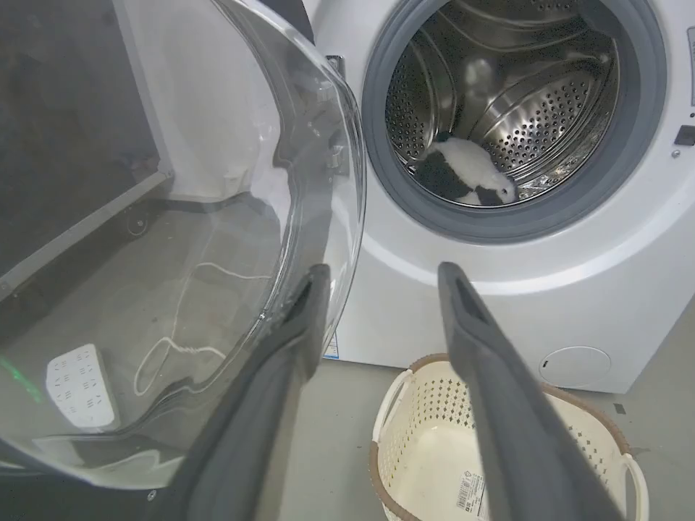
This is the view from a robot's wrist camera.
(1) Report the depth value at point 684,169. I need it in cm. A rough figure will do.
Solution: around 36 cm
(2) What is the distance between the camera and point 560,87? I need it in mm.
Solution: around 619 mm
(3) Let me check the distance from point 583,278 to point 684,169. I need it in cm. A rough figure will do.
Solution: around 18 cm
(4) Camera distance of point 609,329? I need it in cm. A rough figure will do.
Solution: around 50 cm
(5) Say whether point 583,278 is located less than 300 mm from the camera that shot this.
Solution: no
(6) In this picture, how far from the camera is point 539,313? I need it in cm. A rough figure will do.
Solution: around 52 cm
